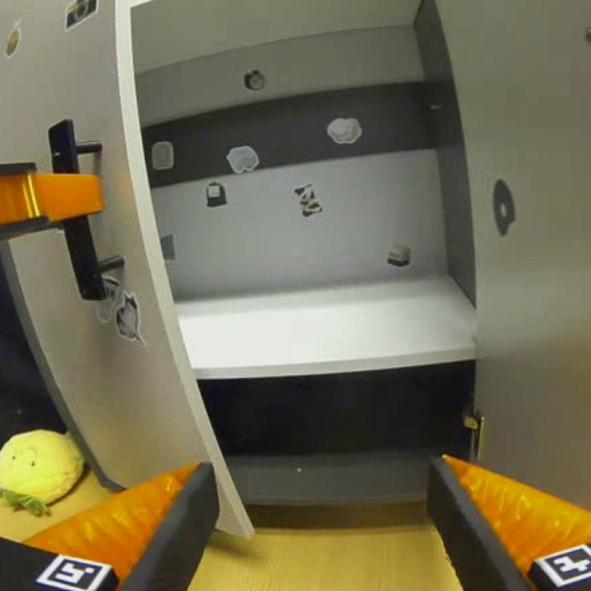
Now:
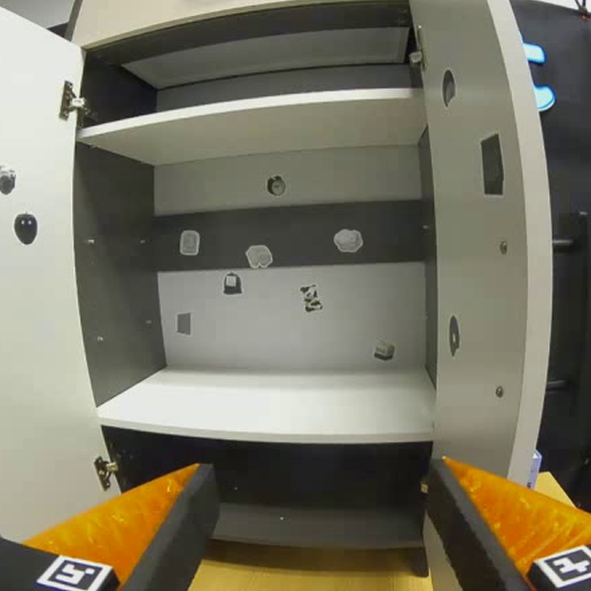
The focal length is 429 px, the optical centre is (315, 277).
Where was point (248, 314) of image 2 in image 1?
[237, 227]
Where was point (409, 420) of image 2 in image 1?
[443, 334]
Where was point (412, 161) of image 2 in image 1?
[406, 40]
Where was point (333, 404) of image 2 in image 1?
[348, 322]
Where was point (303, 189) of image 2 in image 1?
[286, 81]
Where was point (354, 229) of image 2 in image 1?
[350, 118]
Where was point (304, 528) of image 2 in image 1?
[330, 476]
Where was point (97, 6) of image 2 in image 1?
out of view
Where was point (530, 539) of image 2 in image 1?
on the gripper
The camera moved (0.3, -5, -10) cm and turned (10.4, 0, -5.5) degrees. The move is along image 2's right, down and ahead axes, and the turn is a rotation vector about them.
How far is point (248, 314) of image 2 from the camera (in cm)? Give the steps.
Same point in image 1: (237, 227)
Lens distortion: too large to triangulate
Depth by eye: about 74.6 cm
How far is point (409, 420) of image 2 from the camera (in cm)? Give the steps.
Same point in image 1: (443, 334)
Lens distortion: too large to triangulate
Depth by eye: about 49.8 cm
